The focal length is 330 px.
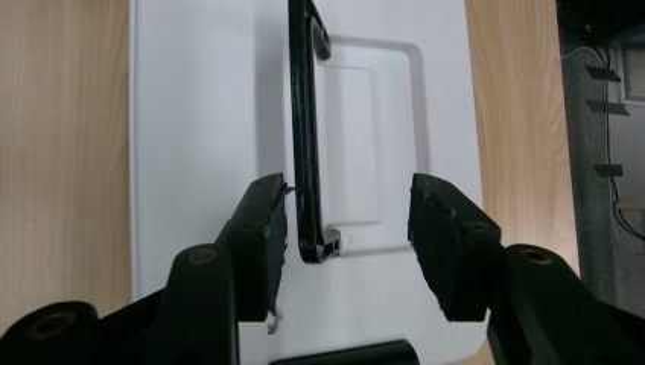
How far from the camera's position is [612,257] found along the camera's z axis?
3.870 feet

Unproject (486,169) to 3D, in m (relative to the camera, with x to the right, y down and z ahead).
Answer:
(0.176, -0.013, 0.354)

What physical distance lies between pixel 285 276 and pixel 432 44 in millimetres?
145

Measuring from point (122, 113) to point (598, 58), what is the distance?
157.7 centimetres

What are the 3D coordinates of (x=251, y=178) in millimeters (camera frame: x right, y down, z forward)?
(-32, -2, 150)

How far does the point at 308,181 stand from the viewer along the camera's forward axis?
9.9 cm

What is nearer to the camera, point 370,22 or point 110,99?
point 370,22

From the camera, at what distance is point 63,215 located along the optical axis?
25.3cm

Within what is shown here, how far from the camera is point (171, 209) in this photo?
14.1 cm

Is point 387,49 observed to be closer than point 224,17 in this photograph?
No

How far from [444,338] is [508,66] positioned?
33.0cm

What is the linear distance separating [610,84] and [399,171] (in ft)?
5.00

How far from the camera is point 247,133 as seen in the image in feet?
0.50

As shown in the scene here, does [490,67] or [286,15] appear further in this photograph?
[490,67]

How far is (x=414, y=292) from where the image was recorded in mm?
166

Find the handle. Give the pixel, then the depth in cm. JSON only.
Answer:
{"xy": [305, 114], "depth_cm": 10.2}

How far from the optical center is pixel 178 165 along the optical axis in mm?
143

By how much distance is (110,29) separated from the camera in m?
0.27

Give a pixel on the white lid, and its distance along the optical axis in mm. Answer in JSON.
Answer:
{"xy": [198, 114], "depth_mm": 147}
